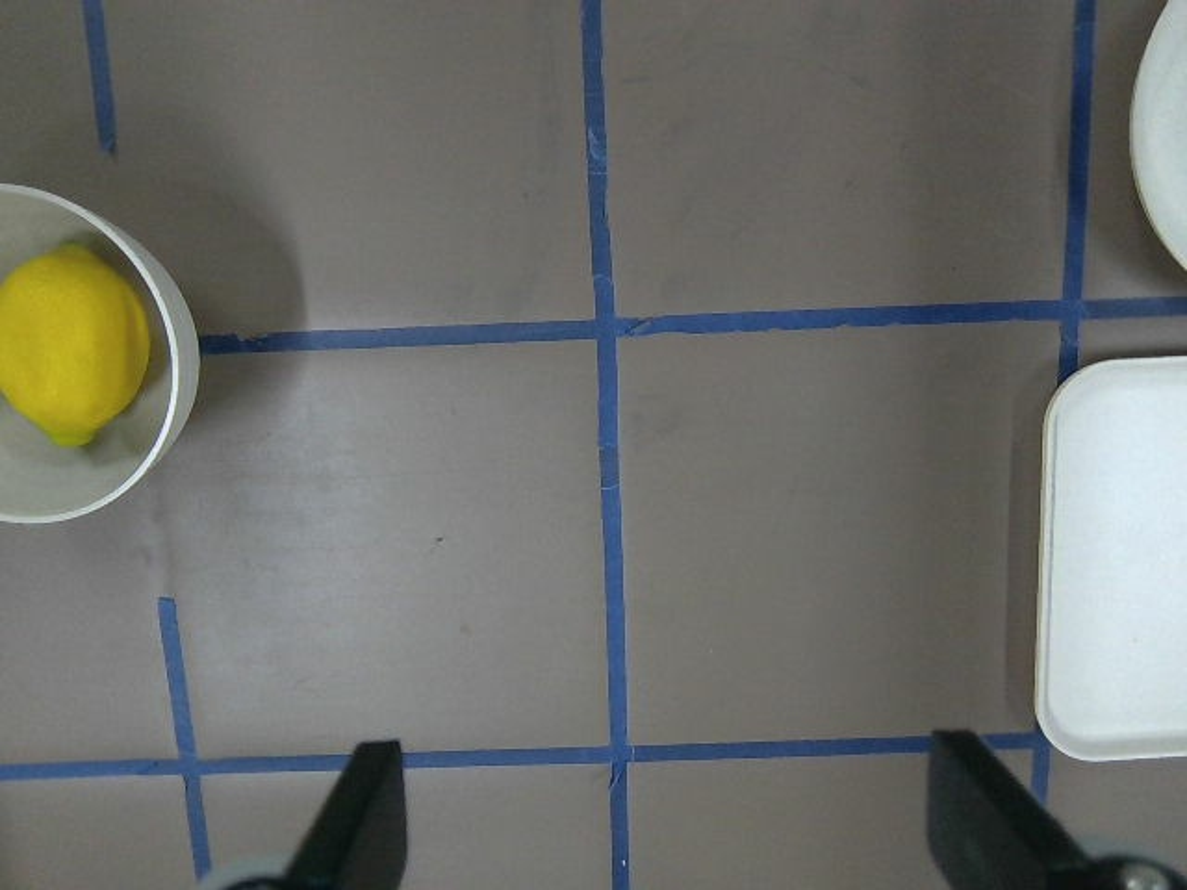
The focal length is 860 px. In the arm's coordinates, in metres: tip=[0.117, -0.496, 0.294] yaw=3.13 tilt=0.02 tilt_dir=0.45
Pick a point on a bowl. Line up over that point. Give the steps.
Bowl: at (51, 483)
Going straight down, the gripper lands at: (629, 487)
Offset right in the image ≈ -0.286 m
Offset up in the image ≈ 0.015 m
Image right, in the arm's axes = (cos(yaw), sin(yaw)) = (cos(3.13), sin(3.13)) = (-1.000, 0.012)
Image up, in the arm's axes = (-sin(yaw), cos(yaw)) = (-0.012, -1.000)
Move = offset right × image right + offset up × image up = -0.286 × (-1.000, 0.012) + 0.015 × (-0.012, -1.000) = (0.286, -0.018) m
Goal = tip + move = (0.117, -0.496) + (0.286, -0.018) = (0.403, -0.514) m
Distance to move = √(0.286² + (-0.018)²) = 0.287 m
Lined up to begin with (within 0.02 m)? 0.287 ≥ 0.02, so no
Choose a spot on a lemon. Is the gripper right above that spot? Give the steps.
Lemon: at (71, 316)
Going straight down, the gripper lands at: (629, 487)
Offset right in the image ≈ -0.252 m
Offset up in the image ≈ 0.094 m
Image right, in the arm's axes = (cos(yaw), sin(yaw)) = (cos(3.13), sin(3.13)) = (-1.000, 0.012)
Image up, in the arm's axes = (-sin(yaw), cos(yaw)) = (-0.012, -1.000)
Move = offset right × image right + offset up × image up = -0.252 × (-1.000, 0.012) + 0.094 × (-0.012, -1.000) = (0.251, -0.097) m
Goal = tip + move = (0.117, -0.496) + (0.251, -0.097) = (0.368, -0.593) m
Distance to move = √(0.251² + (-0.097)²) = 0.269 m
Lined up (within 0.02 m)? 0.269 ≥ 0.02, so no
